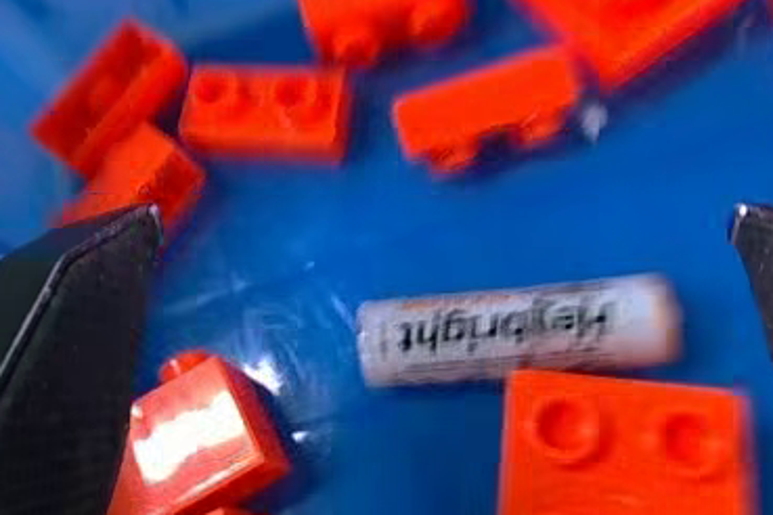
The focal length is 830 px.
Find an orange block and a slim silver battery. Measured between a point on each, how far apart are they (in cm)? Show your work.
Orange block: at (627, 486), depth ≈ 11.3 cm
Slim silver battery: at (616, 323), depth ≈ 12.9 cm
Difference in the image plane ≈ 2.0 cm
Depth difference = 12.9 - 11.3 = 1.6 cm
Straight-line distance = √(difference in the image plane² + depth difference²) = √(2.0² + 1.6²) = 2.6 cm
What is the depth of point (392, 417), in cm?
14.3
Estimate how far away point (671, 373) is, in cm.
13.5
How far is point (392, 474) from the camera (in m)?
0.139
